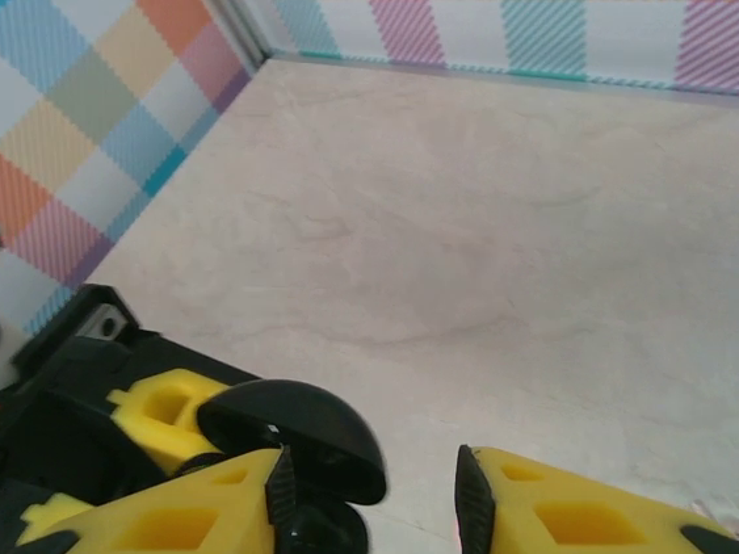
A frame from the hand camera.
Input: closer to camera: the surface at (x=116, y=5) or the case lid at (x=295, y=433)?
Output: case lid at (x=295, y=433)
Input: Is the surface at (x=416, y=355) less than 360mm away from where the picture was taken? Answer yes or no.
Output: no
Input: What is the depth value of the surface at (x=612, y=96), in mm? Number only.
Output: 523
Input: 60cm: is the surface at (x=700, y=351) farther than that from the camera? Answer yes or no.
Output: no
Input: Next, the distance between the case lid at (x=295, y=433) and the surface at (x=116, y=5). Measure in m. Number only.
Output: 0.733
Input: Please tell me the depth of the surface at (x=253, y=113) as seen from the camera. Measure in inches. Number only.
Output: 28.7
